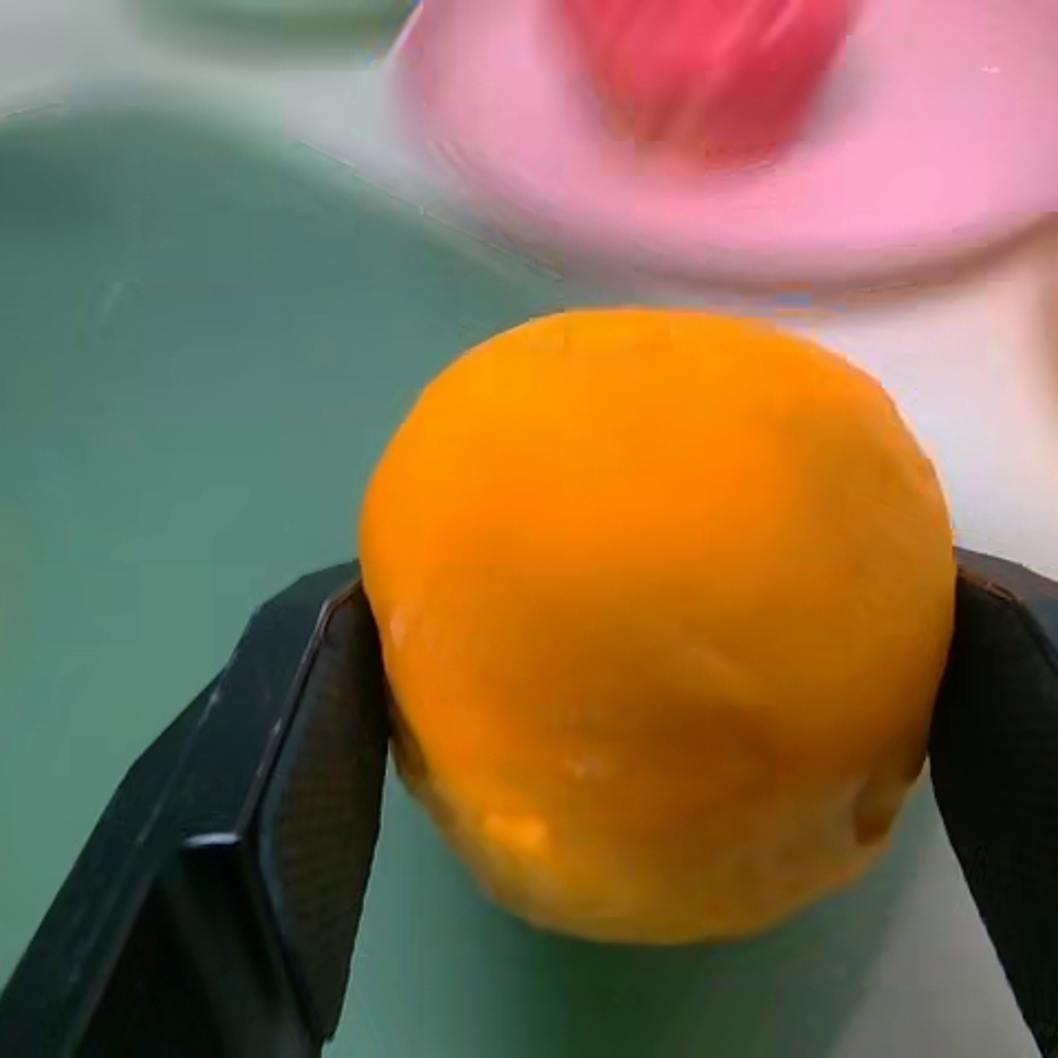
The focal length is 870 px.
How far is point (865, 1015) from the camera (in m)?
0.083
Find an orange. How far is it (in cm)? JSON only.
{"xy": [653, 598], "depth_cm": 6.9}
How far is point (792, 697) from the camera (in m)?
0.068
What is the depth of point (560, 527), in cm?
7.2
